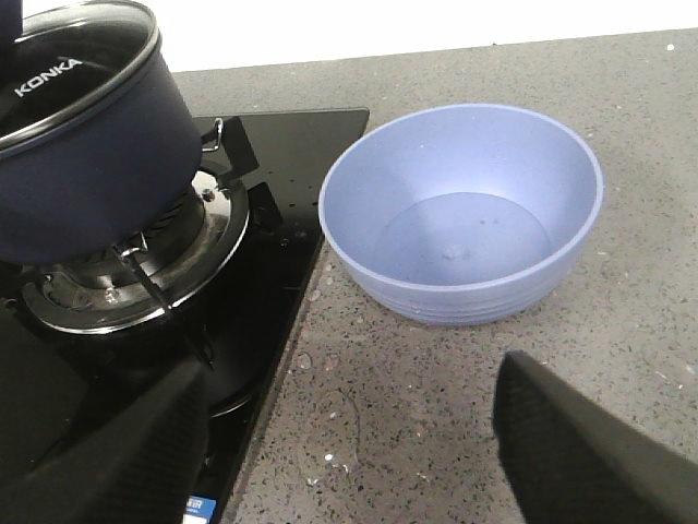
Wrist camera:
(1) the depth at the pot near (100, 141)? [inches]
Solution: 11.1 in
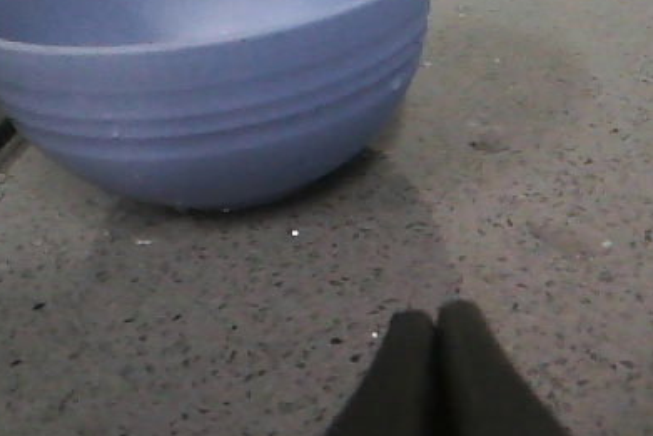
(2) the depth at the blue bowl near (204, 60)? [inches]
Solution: 7.9 in
